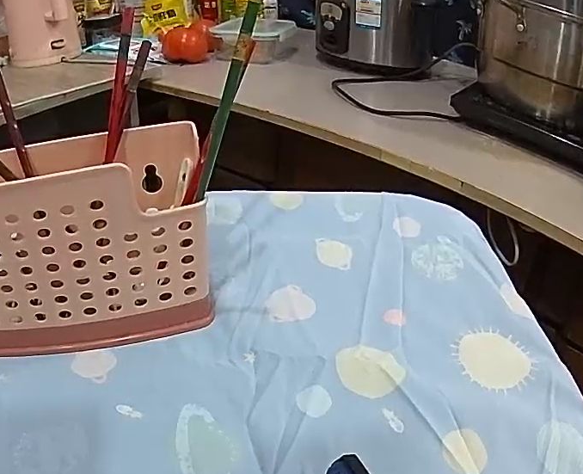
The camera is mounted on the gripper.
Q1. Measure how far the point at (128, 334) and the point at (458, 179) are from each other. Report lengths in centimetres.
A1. 43.6

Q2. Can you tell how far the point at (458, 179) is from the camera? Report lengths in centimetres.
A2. 63.0

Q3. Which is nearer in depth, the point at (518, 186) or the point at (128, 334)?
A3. point at (128, 334)

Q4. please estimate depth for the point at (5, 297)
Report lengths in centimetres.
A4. 33.9

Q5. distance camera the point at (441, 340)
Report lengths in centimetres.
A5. 40.8

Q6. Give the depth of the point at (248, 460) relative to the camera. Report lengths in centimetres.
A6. 30.4

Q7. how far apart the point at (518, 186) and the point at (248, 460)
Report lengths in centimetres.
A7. 50.1

